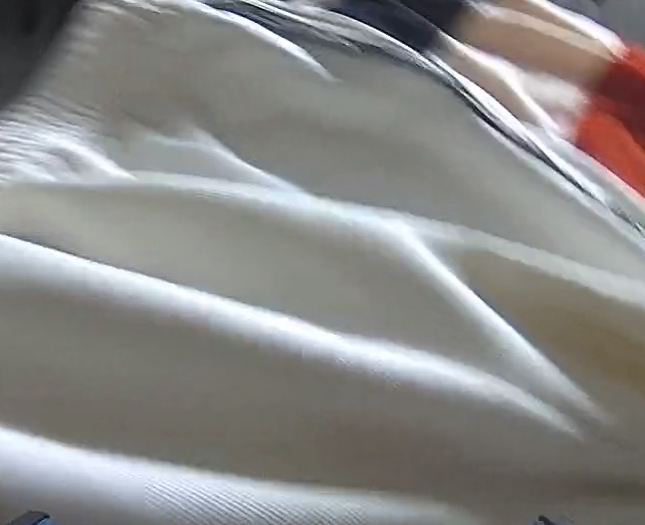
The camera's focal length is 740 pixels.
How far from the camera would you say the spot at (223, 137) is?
I'd say 14.2 inches.
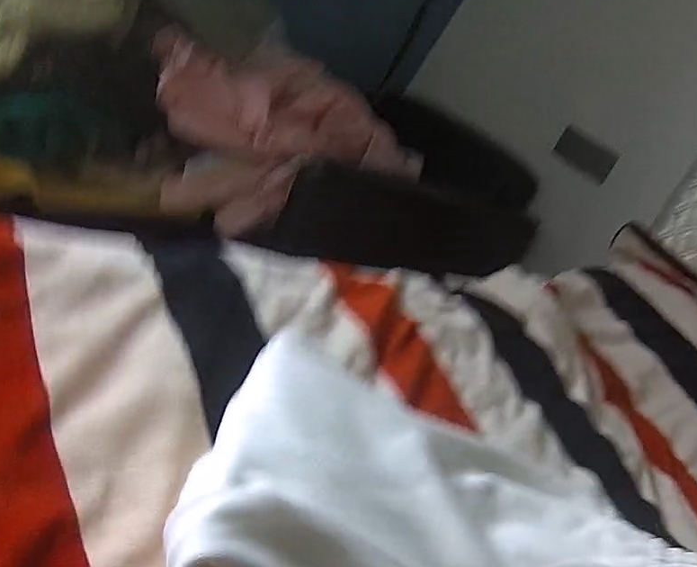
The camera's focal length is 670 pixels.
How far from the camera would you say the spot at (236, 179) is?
I'd say 48.9 inches.
